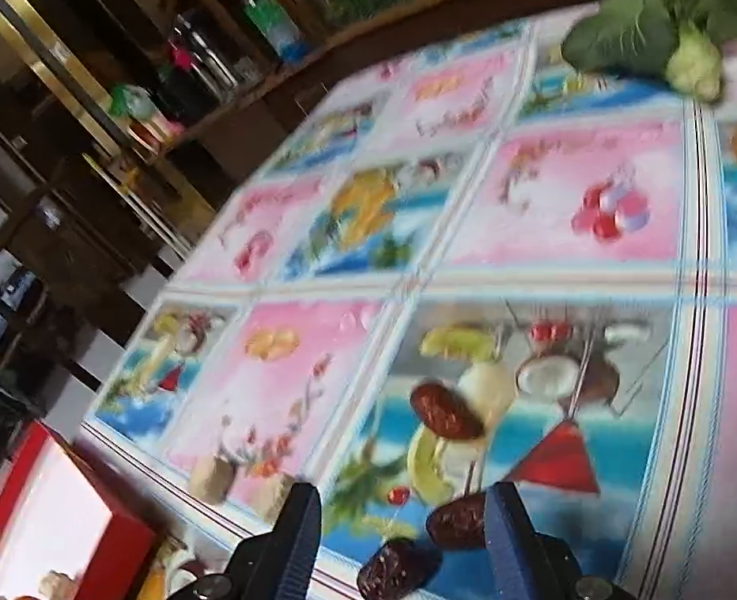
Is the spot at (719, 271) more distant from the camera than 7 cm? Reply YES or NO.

YES.

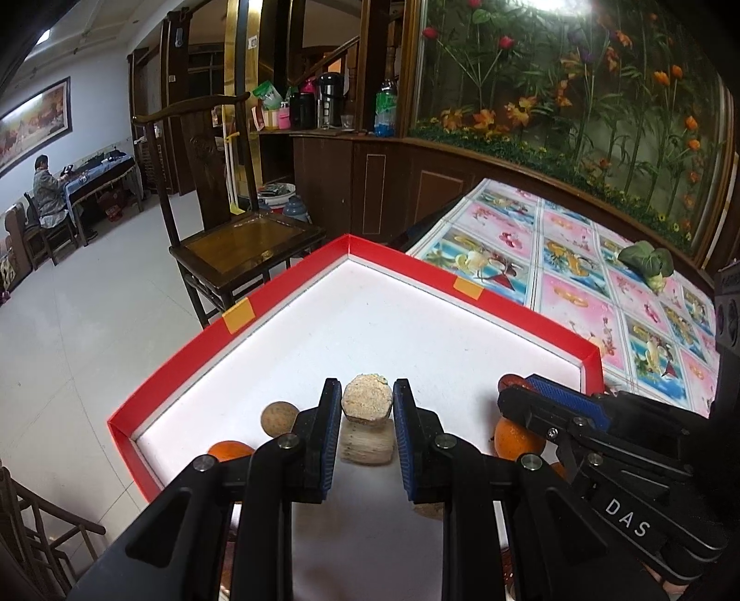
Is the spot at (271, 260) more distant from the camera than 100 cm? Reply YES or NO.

NO.

